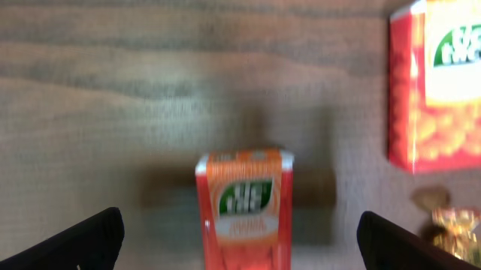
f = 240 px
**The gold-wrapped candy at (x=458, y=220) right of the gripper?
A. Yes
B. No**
A. Yes

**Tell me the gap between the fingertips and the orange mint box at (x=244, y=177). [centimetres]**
2.1 cm

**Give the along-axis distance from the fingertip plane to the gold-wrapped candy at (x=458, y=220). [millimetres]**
11 mm

